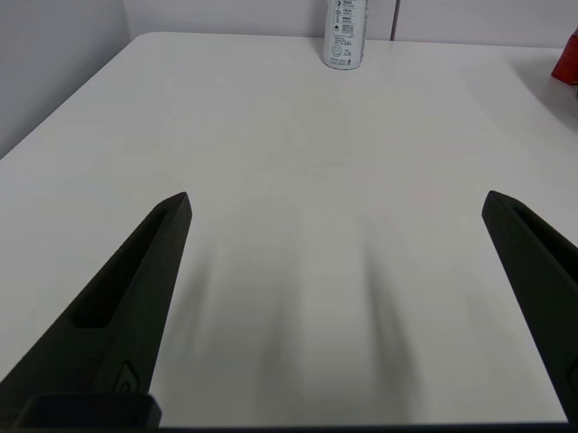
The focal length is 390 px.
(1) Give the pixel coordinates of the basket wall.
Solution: I can't tell, because I don't see any basket wall.
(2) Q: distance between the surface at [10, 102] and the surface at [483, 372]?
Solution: 406 millimetres.
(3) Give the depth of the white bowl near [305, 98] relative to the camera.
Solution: There isn't a white bowl in this view.
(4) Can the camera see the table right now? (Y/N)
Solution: Y.
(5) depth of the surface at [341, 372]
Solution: 189 millimetres.
